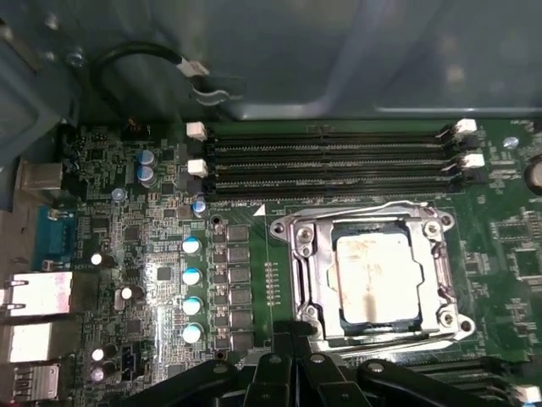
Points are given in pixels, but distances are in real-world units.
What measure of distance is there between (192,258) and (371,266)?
3.54 inches

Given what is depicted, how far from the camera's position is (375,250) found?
0.171 m

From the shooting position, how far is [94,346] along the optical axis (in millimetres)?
156

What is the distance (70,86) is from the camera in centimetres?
13.8

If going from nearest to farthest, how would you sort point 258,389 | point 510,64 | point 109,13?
point 258,389
point 109,13
point 510,64

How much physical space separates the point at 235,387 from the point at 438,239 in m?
0.131

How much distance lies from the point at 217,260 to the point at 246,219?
0.026 meters

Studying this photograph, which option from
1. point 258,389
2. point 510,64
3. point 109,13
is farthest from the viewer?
point 510,64

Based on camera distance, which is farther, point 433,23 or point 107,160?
point 107,160

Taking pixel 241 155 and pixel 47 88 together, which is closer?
pixel 47 88

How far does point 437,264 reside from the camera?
0.572 feet

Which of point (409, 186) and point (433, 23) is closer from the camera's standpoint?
point (433, 23)

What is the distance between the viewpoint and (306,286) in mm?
167

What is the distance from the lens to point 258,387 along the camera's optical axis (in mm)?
92

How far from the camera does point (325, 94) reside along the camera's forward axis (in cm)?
17.7

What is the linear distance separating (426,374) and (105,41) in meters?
0.205

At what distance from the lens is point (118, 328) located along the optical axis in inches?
6.25

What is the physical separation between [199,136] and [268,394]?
0.400 feet

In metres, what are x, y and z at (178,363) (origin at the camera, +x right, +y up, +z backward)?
(-0.043, -0.073, -0.157)

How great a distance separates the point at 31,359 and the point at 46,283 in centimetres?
2.9

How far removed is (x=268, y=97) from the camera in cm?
18.0

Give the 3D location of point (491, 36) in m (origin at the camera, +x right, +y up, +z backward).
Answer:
(0.093, 0.071, -0.139)

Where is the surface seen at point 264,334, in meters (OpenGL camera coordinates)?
(-0.002, -0.062, -0.164)
